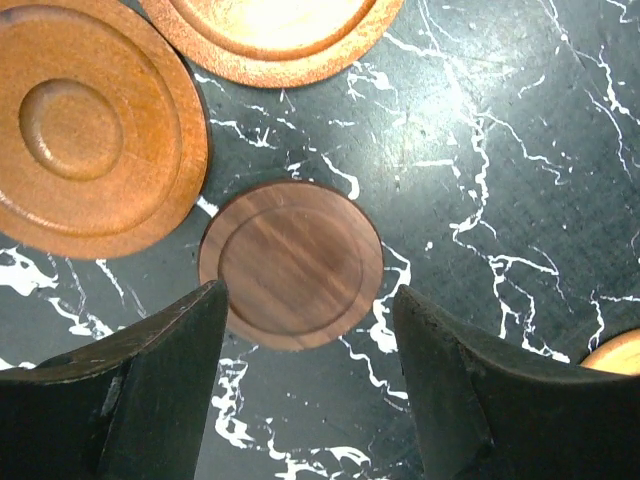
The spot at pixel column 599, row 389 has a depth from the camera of 4.2 centimetres.
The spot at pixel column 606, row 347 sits 22.5 centimetres from the camera.
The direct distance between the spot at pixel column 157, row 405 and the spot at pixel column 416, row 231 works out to 14.3 centimetres.
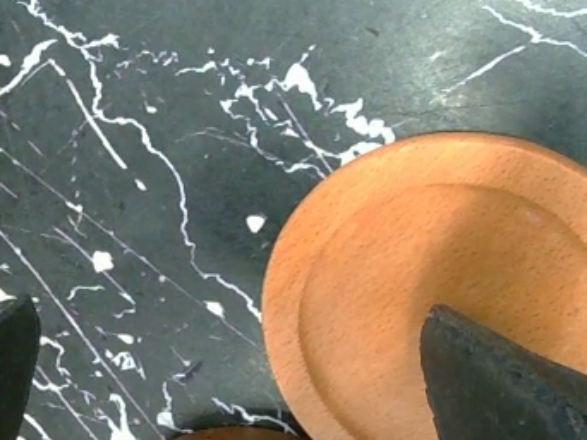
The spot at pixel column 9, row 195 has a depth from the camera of 19.2 centimetres.
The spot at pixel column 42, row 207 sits 18.9 centimetres from the camera.
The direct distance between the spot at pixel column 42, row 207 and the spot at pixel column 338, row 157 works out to 8.9 centimetres.
